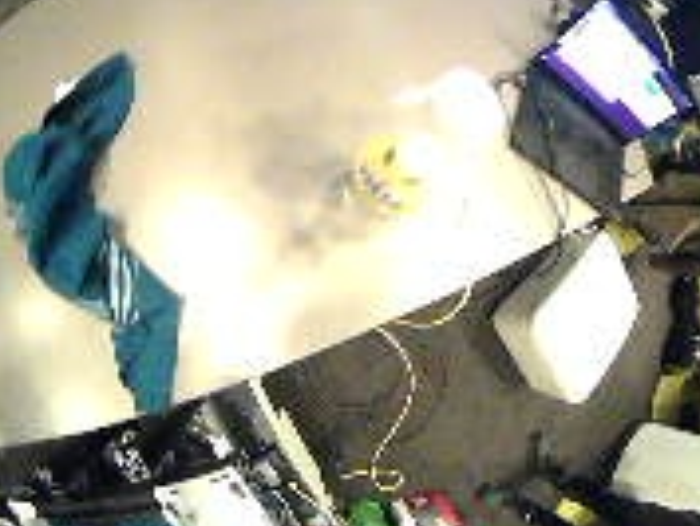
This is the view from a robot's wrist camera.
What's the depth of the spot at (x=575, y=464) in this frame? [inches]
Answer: 50.1
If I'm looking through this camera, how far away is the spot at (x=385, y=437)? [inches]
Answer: 43.6
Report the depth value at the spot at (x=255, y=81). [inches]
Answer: 16.3
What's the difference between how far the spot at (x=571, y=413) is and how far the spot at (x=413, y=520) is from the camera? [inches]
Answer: 12.0
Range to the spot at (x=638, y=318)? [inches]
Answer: 56.3
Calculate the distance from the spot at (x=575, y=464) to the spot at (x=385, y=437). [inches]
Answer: 52.8
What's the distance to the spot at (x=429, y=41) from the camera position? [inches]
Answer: 18.5
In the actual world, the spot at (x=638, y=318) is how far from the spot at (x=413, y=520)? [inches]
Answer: 75.9
